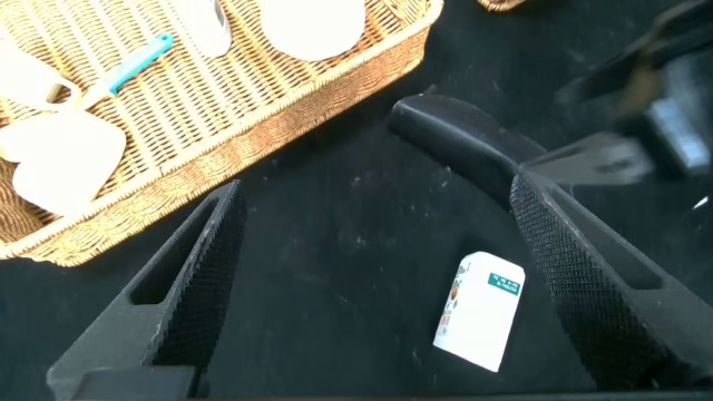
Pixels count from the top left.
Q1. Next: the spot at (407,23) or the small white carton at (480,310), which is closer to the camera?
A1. the small white carton at (480,310)

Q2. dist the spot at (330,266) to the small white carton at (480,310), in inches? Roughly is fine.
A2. about 5 in

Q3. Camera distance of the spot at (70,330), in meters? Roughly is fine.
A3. about 0.29 m

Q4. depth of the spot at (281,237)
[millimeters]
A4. about 316 mm

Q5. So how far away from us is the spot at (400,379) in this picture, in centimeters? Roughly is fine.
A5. about 29 cm

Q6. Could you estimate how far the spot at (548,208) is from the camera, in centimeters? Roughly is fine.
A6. about 10 cm

